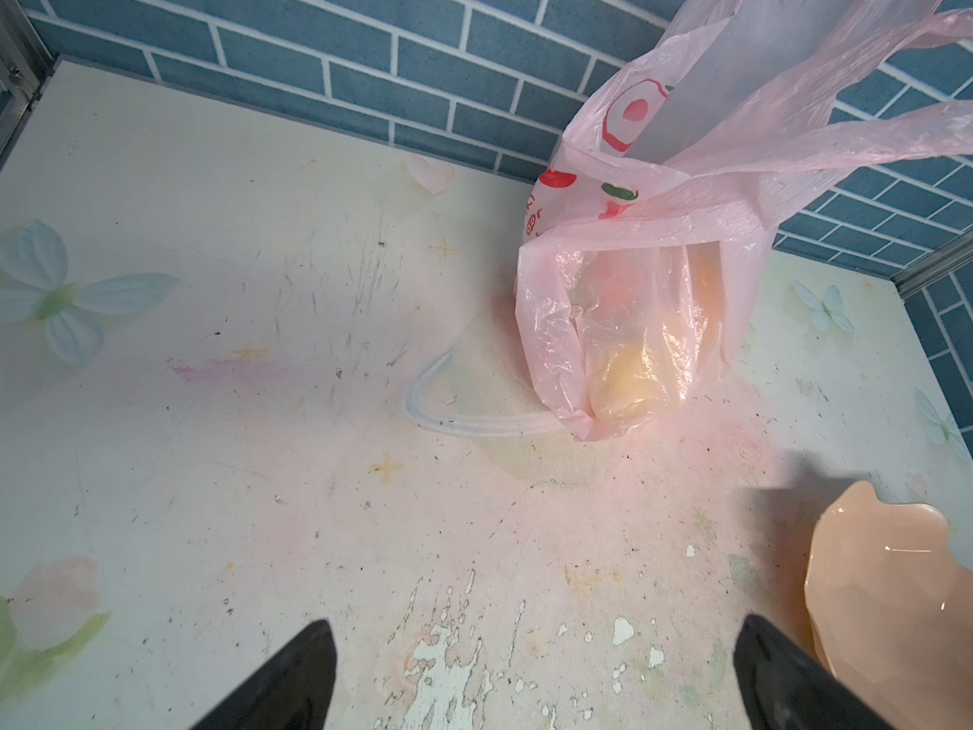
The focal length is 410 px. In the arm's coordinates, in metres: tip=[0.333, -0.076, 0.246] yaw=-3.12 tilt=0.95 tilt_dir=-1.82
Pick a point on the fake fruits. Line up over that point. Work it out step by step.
Fake fruits: at (635, 367)
Where the gripper would land: (413, 614)
Offset right in the image ≈ 0.145 m
Offset up in the image ≈ 0.166 m
Image right, in the arm's axes = (cos(yaw), sin(yaw)) = (cos(-3.12), sin(-3.12)) = (-1.000, -0.022)
Image up, in the arm's axes = (-sin(yaw), cos(yaw)) = (0.022, -1.000)
Move = offset right × image right + offset up × image up = 0.145 × (-1.000, -0.022) + 0.166 × (0.022, -1.000) = (-0.141, -0.169) m
Target = tip + move = (0.333, -0.076) + (-0.141, -0.169) = (0.192, -0.245) m
Distance to move = √((-0.141)² + (-0.169)²) = 0.220 m
Lined up before moving (within 0.02 m)? 0.220 ≥ 0.02, so no
